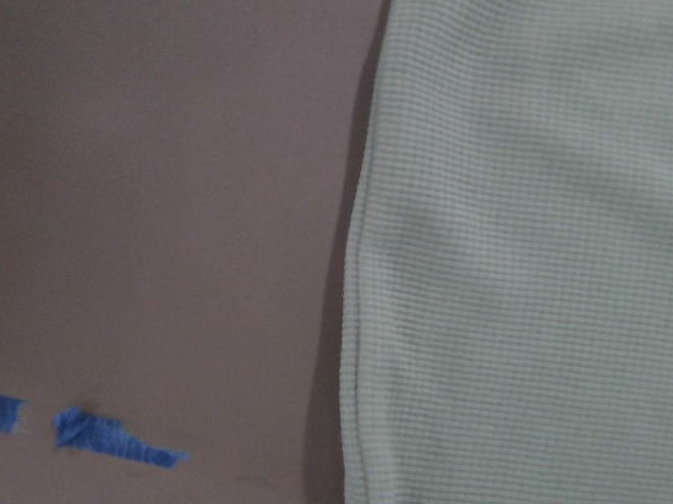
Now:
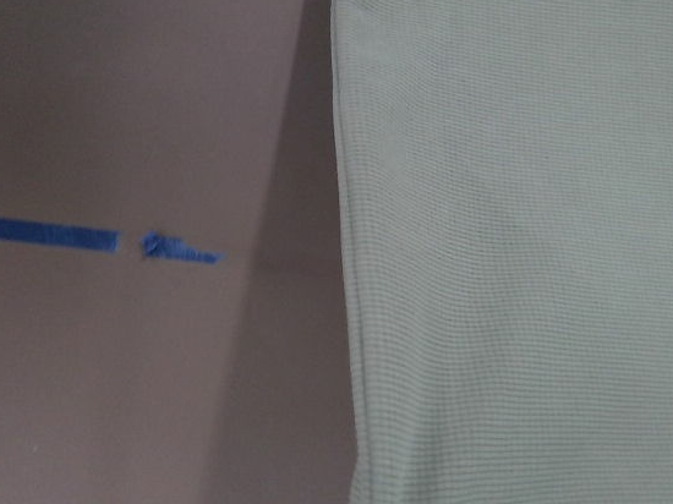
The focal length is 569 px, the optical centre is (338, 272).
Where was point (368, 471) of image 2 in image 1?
moved
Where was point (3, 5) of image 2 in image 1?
out of view
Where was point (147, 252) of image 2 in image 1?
[63, 439]
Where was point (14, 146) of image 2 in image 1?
out of view
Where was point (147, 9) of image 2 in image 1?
[112, 48]
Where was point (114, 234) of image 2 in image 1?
[13, 404]
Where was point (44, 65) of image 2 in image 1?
out of view
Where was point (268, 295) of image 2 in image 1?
out of view
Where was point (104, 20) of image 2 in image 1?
[42, 59]
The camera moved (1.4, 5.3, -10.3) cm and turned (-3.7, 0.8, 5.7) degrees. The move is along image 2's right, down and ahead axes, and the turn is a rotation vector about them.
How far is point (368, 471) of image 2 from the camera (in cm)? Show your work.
Match in image 1: it moved, so can't triangulate
Estimated depth ≈ 17.6 cm
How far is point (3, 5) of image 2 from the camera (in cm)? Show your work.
Match in image 1: out of view, so can't triangulate
Estimated depth ≈ 25.6 cm
